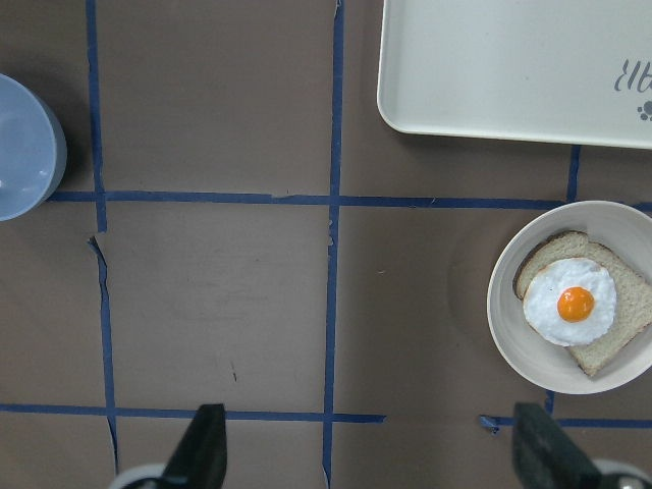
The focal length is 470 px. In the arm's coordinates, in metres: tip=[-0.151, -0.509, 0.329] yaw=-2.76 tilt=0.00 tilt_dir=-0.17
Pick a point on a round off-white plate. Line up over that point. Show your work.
Round off-white plate: at (618, 226)
Going straight down, the gripper lands at: (344, 265)
Error right in the picture ≈ 0.275 m
Error up in the picture ≈ 0.037 m
Picture right, in the arm's axes = (cos(yaw), sin(yaw)) = (cos(-2.76), sin(-2.76)) = (-0.928, -0.372)
Picture up, in the arm's axes = (-sin(yaw), cos(yaw)) = (0.372, -0.928)
Move = error right × picture right + error up × picture up = 0.275 × (-0.928, -0.372) + 0.037 × (0.372, -0.928) = (-0.241, -0.137) m
New position = tip + move = (-0.151, -0.509) + (-0.241, -0.137) = (-0.392, -0.646) m
Length of the move = √((-0.241)² + (-0.137)²) = 0.277 m
Already lined up (within 0.02 m)? 0.277 ≥ 0.02, so no
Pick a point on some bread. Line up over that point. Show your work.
Bread: at (633, 320)
Going straight down, the gripper lands at: (344, 265)
Error right in the picture ≈ 0.291 m
Error up in the picture ≈ -0.057 m
Picture right, in the arm's axes = (cos(yaw), sin(yaw)) = (cos(-2.76), sin(-2.76)) = (-0.928, -0.372)
Picture up, in the arm's axes = (-sin(yaw), cos(yaw)) = (0.372, -0.928)
Move = error right × picture right + error up × picture up = 0.291 × (-0.928, -0.372) + (-0.057) × (0.372, -0.928) = (-0.291, -0.055) m
New position = tip + move = (-0.151, -0.509) + (-0.291, -0.055) = (-0.442, -0.564) m
Length of the move = √((-0.291)² + (-0.055)²) = 0.296 m
Already lined up (within 0.02 m)? 0.296 ≥ 0.02, so no
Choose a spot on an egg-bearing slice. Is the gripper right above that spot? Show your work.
Egg-bearing slice: at (568, 301)
Going straight down, the gripper lands at: (344, 265)
Error right in the picture ≈ 0.219 m
Error up in the picture ≈ -0.034 m
Picture right, in the arm's axes = (cos(yaw), sin(yaw)) = (cos(-2.76), sin(-2.76)) = (-0.928, -0.372)
Picture up, in the arm's axes = (-sin(yaw), cos(yaw)) = (0.372, -0.928)
Move = error right × picture right + error up × picture up = 0.219 × (-0.928, -0.372) + (-0.034) × (0.372, -0.928) = (-0.216, -0.050) m
New position = tip + move = (-0.151, -0.509) + (-0.216, -0.050) = (-0.367, -0.559) m
Length of the move = √((-0.216)² + (-0.050)²) = 0.222 m
Lined up (within 0.02 m)? 0.222 ≥ 0.02, so no
